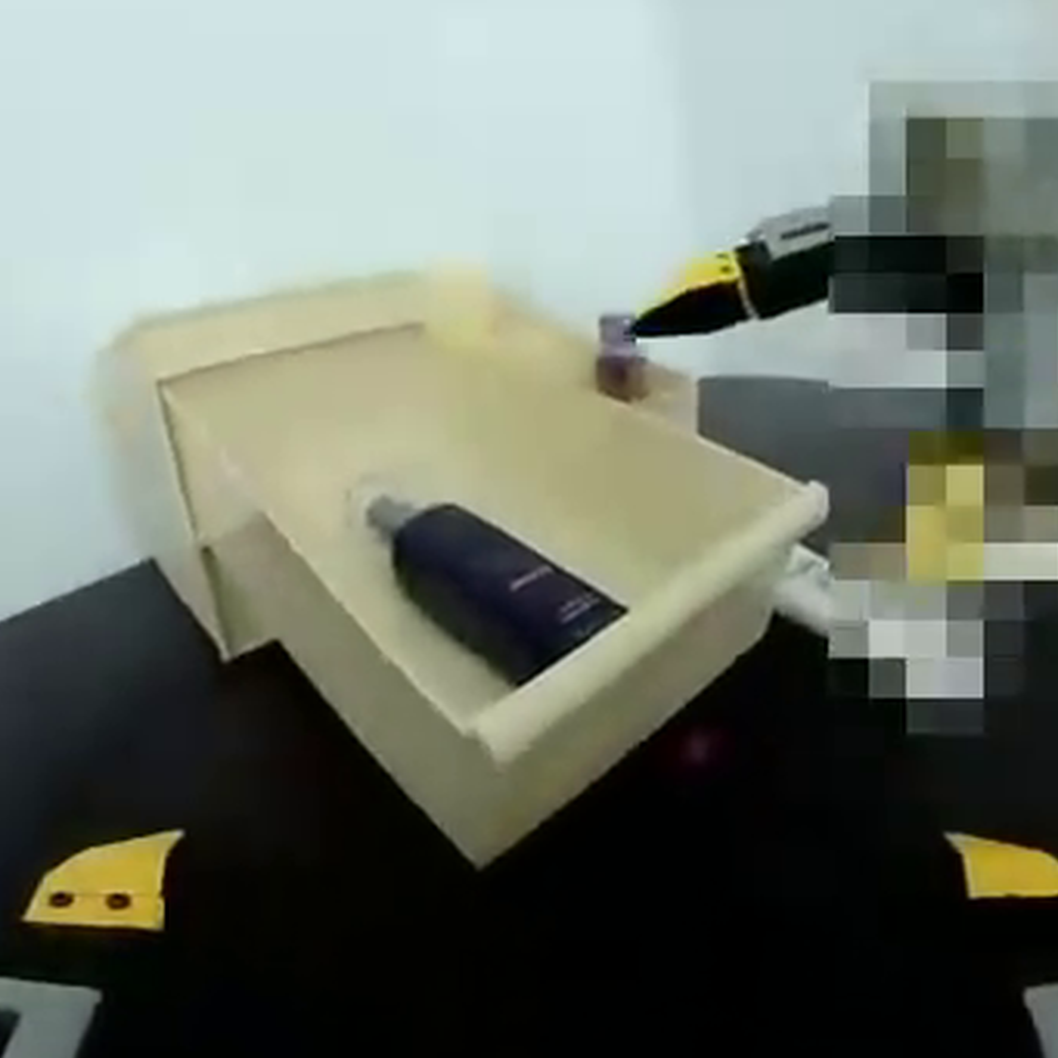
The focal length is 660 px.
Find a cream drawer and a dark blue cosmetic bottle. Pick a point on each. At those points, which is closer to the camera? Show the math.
Cream drawer: pixel (637, 656), depth: about 12.8 cm
Dark blue cosmetic bottle: pixel (491, 587), depth: about 17.8 cm
Comparison: 12.8 < 17.8
Closer to the camera: cream drawer
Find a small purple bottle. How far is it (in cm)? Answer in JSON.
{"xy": [625, 364], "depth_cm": 42.8}
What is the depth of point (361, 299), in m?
0.26
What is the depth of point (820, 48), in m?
0.55
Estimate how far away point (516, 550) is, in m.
0.19
